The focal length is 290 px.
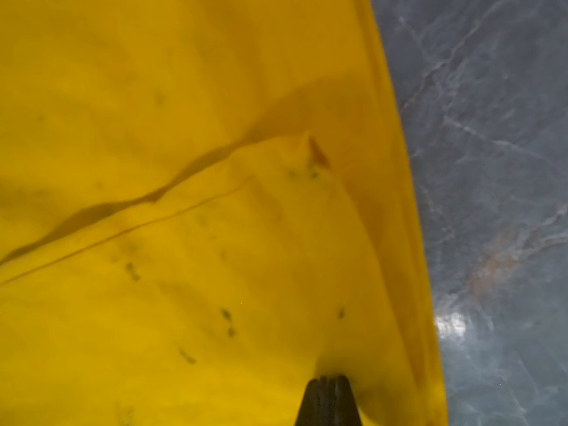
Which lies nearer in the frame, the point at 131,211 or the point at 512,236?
the point at 512,236

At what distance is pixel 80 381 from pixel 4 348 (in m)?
0.031

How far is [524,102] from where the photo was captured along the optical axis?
0.070 meters

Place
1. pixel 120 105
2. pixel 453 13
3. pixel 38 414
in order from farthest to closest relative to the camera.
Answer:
pixel 38 414 → pixel 120 105 → pixel 453 13

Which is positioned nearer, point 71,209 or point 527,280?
point 527,280

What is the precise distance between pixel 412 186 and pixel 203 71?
6.5 centimetres

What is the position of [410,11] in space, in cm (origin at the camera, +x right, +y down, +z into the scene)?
(3.3, -4.8, 7.4)

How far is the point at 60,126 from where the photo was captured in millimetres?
99

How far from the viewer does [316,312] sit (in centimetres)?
9.1

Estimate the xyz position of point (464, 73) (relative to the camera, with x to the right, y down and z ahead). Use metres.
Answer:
(0.048, -0.035, 0.073)

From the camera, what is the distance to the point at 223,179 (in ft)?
0.293

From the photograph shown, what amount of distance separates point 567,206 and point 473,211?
0.084ft

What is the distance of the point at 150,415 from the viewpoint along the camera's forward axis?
112mm

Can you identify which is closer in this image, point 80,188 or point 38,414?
point 80,188

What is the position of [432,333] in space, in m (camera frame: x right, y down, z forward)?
(0.049, 0.037, 0.088)

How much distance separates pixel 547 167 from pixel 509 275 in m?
0.031

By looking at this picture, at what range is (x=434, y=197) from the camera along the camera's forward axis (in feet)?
0.266

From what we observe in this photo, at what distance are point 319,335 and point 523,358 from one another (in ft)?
0.221

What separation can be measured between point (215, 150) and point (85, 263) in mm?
58

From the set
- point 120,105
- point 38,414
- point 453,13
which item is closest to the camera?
point 453,13

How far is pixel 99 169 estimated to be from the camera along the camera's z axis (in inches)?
3.89

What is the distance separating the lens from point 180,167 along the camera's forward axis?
0.304ft

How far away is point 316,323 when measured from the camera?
91 mm
